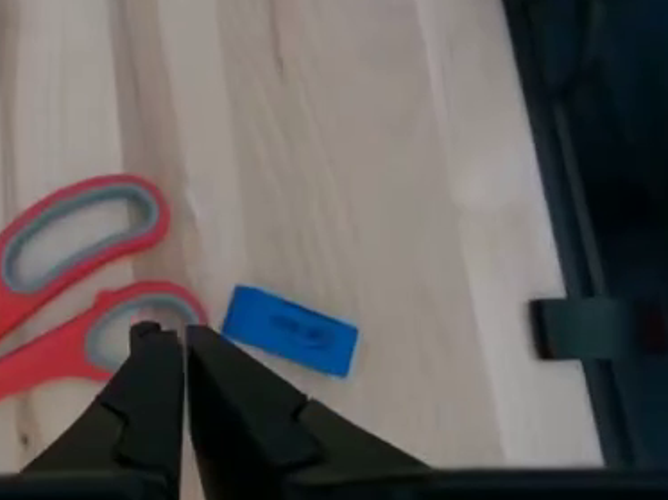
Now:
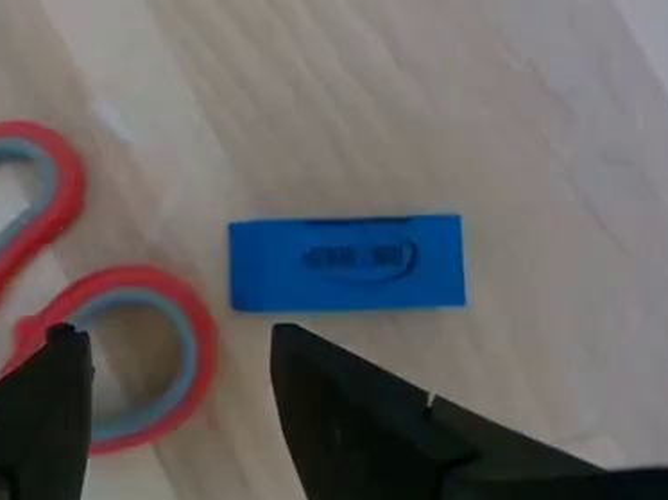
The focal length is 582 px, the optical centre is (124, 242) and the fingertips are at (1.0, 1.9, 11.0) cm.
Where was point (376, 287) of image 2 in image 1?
[303, 349]
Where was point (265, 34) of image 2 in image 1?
[290, 190]
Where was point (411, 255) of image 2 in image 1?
[327, 339]
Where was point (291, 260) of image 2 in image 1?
[263, 317]
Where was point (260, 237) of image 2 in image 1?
[251, 298]
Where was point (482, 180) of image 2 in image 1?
[375, 315]
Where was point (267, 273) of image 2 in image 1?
[248, 318]
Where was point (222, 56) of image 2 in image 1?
[264, 192]
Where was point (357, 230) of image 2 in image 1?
[305, 315]
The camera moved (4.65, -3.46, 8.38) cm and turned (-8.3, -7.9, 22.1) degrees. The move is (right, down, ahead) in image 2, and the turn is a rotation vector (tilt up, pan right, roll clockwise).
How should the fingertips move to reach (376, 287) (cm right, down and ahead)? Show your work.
Match in image 1: (303, 349)
Lens distortion: small
Corrected for the turn = (303, 349) rotated by (8.3, 7.9, -22.1) degrees = (405, 175)
Parallax in y = 175 - 287 = -112 px
Pixels from centre = 175 - 242 = -67 px
Depth = (focal length · move down - pixels from centre · move ahead) / parallax = (582 · (-3.46) - (-67) · 8.38) / (-112) = (-2013.72 - (-561.46)) / (-112) = -1452.26 / (-112) = 13.0 cm
Right of the camera = (x - centre x) · depth / focal length = (376 - 124) · 13.0 / 582 = 5.6 cm
Down from the camera = (y - centre y) · depth / focal length = (287 - 242) · 13.0 / 582 = 1.0 cm
From the fingertips = (right, down, depth) - fingertips = (5.6, 1.0, 13.0) - (1.0, 1.9, 11.0) = (4.6, -0.9, 2.0) cm
Between the fingers? no
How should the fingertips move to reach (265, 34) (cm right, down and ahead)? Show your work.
Match in image 1: (290, 190)
Lens distortion: small
Corrected for the turn = (290, 190) rotated by (8.3, 7.9, -22.1) degrees = (334, 20)
Parallax in x = 334 - 265 = 69 px
Pixels from centre = 334 - 124 = 210 px
Depth = (focal length · move right - pixels from centre · move ahead) / parallax = (582 · 4.65 - 210 · 8.38) / 69 = (2706.3 - 1759.8) / 69 = 946.5 / 69 = 13.7 cm
Right of the camera = (x - centre x) · depth / focal length = (265 - 124) · 13.7 / 582 = 3.3 cm
Down from the camera = (y - centre y) · depth / focal length = (34 - 242) · 13.7 / 582 = -4.9 cm
From the fingertips = (right, down, depth) - fingertips = (3.3, -4.9, 13.7) - (1.0, 1.9, 11.0) = (2.3, -6.8, 2.7) cm
Between the fingers? no
